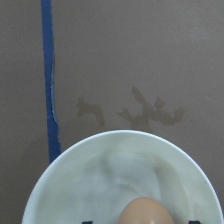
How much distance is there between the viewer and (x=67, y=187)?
0.164 metres

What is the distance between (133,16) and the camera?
214 mm

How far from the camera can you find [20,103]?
0.630ft

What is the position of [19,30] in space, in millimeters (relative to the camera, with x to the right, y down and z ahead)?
(-86, -76, 209)

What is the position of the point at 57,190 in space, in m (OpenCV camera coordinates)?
(-0.039, 0.056, 0.157)

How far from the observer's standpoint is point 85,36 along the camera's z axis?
208 millimetres

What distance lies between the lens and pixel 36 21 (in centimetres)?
21.1

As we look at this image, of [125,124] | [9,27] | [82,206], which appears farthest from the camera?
[9,27]

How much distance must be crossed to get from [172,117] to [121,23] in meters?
0.104

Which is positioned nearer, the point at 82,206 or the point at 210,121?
the point at 82,206

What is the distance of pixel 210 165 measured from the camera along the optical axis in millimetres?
181

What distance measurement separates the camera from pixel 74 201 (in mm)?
167

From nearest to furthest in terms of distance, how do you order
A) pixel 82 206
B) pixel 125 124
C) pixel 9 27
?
pixel 82 206 → pixel 125 124 → pixel 9 27

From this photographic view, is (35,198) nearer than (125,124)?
Yes

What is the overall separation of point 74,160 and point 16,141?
0.061m

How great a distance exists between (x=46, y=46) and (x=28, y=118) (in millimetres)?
69

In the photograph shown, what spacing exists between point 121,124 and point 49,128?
0.200 feet

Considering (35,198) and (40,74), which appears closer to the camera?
(35,198)

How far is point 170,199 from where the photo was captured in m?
0.168

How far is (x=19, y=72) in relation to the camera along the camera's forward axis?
7.82 inches

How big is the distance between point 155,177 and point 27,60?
15.1 cm

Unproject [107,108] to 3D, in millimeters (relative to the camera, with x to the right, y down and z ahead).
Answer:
(-4, -3, 192)

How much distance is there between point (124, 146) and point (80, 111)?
52mm
